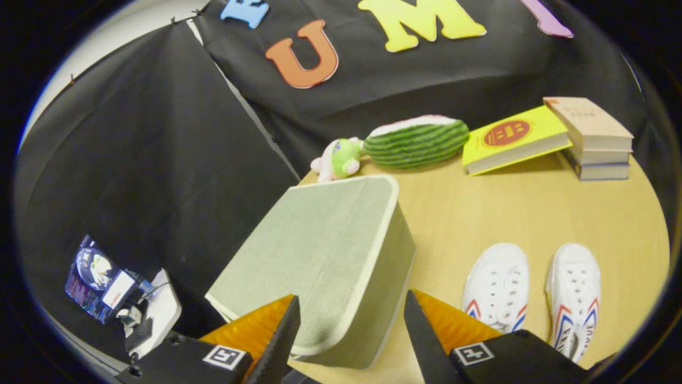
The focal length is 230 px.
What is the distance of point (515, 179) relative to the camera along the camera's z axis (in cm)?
38.7

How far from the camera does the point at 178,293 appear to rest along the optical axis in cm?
76.3

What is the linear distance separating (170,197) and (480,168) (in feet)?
3.641

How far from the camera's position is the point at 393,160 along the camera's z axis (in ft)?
1.967

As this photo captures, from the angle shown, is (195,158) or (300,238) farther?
(195,158)

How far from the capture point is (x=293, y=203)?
351 millimetres

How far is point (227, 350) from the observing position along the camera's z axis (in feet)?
0.194

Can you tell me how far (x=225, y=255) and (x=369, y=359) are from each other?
96.0cm

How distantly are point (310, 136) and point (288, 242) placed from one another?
78.1 centimetres

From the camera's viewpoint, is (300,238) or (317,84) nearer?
(300,238)

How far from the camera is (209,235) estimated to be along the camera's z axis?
91.1 centimetres

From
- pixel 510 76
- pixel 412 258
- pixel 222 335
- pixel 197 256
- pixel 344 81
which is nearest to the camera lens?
pixel 222 335

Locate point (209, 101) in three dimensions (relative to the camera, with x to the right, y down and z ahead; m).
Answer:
(-0.606, -0.484, 0.822)

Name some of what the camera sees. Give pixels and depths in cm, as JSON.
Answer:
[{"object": "pale grey-green fabric-covered storage box", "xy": [323, 261], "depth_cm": 22.7}, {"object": "round light-wood desk", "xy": [470, 218], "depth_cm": 36.9}]

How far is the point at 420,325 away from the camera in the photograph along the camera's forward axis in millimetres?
100

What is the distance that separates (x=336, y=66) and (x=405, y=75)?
25.2 cm

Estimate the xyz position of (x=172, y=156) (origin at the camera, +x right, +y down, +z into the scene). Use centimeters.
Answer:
(-72.1, -18.8, 75.2)

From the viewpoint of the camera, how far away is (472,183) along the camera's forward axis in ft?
1.467
